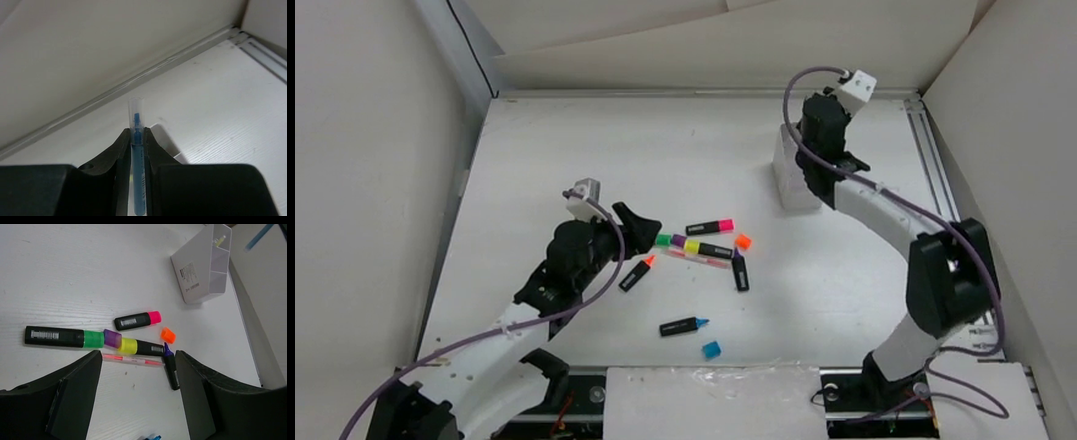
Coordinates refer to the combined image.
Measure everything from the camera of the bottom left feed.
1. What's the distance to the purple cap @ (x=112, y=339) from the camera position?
It's about 28.8 centimetres away.
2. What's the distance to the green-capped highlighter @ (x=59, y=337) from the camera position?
It's about 23.7 centimetres away.
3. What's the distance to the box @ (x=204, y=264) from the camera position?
It's about 40.2 centimetres away.
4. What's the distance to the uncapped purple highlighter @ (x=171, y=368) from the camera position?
It's about 35.5 centimetres away.
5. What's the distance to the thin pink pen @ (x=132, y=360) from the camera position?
It's about 31.7 centimetres away.
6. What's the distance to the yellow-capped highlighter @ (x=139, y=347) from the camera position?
It's about 31.5 centimetres away.
